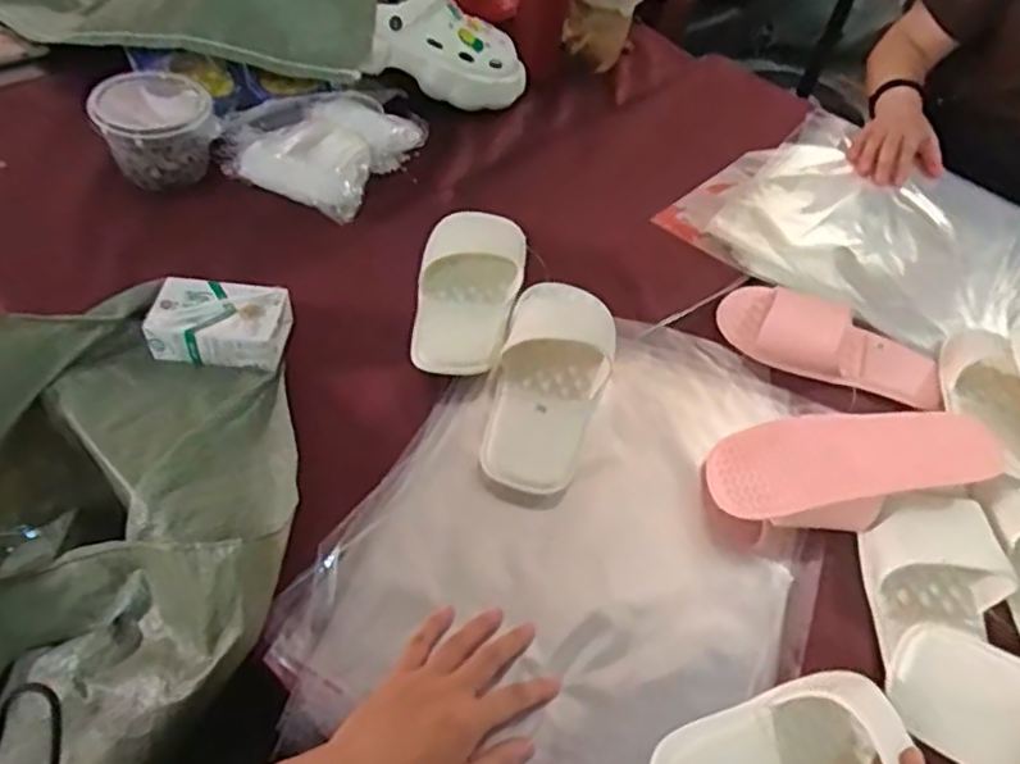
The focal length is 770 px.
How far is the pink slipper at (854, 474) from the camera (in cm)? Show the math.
Edge pixels: (706, 490), (1003, 453)
Physical span across the view ≈ 25.3 cm
Span in pixels = √((1003 − 706)² + (490 − 453)²) = 299 px
Depth = focal length × physical span ÷ span in pixels = 770 × 25.3 ÷ 299 = 65.2 cm
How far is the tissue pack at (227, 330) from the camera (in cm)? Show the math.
Edge pixels: (144, 317), (290, 332)
Physical span across the view ≈ 13.3 cm
Span in pixels = √((290 − 144)² + (332 − 317)²) = 147 px
Depth = focal length × physical span ÷ span in pixels = 770 × 13.3 ÷ 147 = 69.7 cm
